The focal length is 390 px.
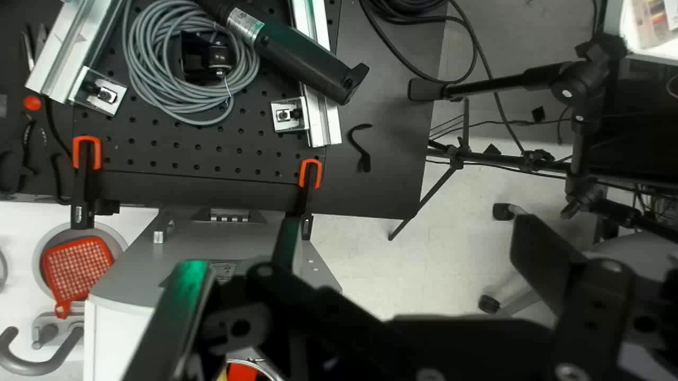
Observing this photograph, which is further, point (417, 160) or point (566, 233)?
point (566, 233)

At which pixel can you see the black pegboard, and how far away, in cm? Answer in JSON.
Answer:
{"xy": [143, 159], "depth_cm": 47.8}

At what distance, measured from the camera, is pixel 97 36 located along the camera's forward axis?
42.7cm

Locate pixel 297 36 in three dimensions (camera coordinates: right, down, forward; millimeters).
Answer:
(-44, -167, 422)

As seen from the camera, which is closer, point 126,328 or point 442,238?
point 126,328

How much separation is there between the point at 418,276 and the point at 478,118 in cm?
58.1

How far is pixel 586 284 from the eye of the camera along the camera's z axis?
102mm

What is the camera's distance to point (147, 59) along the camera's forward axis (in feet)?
1.47

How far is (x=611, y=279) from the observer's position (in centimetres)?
11.0

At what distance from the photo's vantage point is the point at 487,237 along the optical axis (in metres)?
1.41

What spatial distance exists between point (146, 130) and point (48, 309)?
1.553 feet

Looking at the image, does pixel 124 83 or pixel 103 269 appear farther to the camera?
pixel 103 269

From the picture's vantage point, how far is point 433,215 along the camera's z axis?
1353 mm

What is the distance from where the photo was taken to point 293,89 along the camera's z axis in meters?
0.50

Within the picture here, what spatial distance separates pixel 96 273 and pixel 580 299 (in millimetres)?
849

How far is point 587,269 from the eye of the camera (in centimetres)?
11.7

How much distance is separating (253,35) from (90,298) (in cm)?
31.1

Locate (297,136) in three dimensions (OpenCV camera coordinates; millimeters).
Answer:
(-53, -71, 512)
